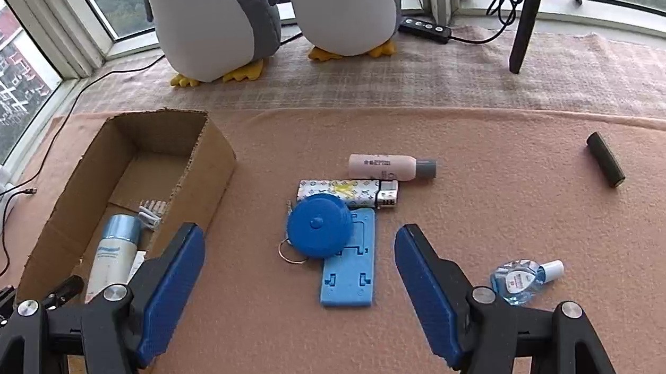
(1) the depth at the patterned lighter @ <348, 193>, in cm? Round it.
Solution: 26 cm
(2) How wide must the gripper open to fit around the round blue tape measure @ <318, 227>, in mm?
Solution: 50 mm
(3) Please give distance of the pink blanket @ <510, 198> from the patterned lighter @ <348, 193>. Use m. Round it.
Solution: 0.13 m
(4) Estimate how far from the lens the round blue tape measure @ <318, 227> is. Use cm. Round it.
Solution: 23 cm
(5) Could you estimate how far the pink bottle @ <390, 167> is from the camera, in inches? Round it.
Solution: 10 in
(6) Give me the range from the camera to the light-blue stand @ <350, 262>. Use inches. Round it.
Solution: 9 in
